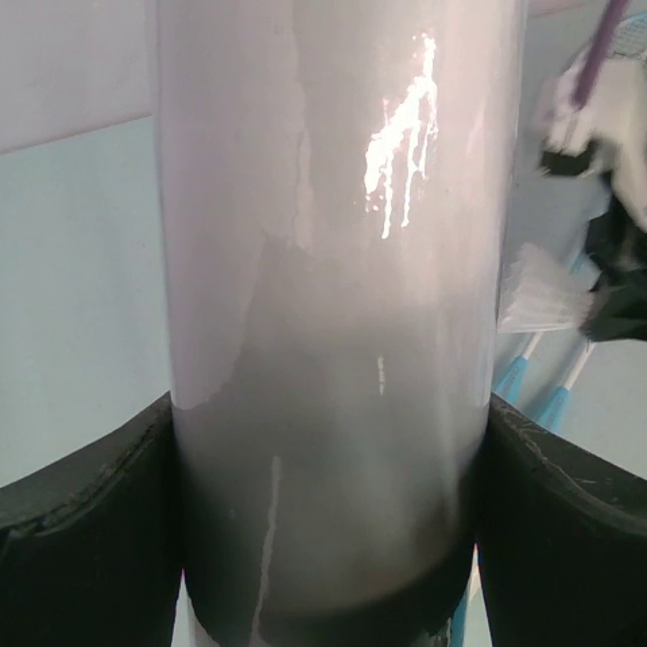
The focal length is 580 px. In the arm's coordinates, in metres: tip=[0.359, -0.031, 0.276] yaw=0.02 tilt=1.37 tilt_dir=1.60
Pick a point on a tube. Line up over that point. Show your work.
Tube: pixel (337, 113)
Going straight down, the gripper lands at: (332, 394)
Gap right in the image ≈ 0.006 m
Gap up in the image ≈ 0.007 m
Image right, in the arm's axes = (cos(yaw), sin(yaw)) = (cos(0.02), sin(0.02)) = (1.000, 0.020)
Image up, in the arm's axes = (-sin(yaw), cos(yaw)) = (-0.020, 1.000)
Move = gap right × image right + gap up × image up = 0.006 × (1.000, 0.020) + 0.007 × (-0.020, 1.000) = (0.006, 0.007) m
Goal = tip + move = (0.359, -0.031) + (0.006, 0.007) = (0.365, -0.024) m
Distance to move = √(0.006² + 0.007²) = 0.009 m
Already lined up (within 0.02 m)? 0.009 < 0.02, so yes
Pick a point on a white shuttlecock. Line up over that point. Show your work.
White shuttlecock: pixel (543, 303)
Going straight down, the gripper lands at: (332, 394)
Gap right in the image ≈ 0.127 m
Gap up in the image ≈ 0.133 m
Image right, in the arm's axes = (cos(yaw), sin(yaw)) = (cos(0.02), sin(0.02)) = (1.000, 0.020)
Image up, in the arm's axes = (-sin(yaw), cos(yaw)) = (-0.020, 1.000)
Move = gap right × image right + gap up × image up = 0.127 × (1.000, 0.020) + 0.133 × (-0.020, 1.000) = (0.124, 0.136) m
Goal = tip + move = (0.359, -0.031) + (0.124, 0.136) = (0.483, 0.105) m
Distance to move = √(0.124² + 0.136²) = 0.184 m
Already lined up (within 0.02 m)? 0.184 ≥ 0.02, so no
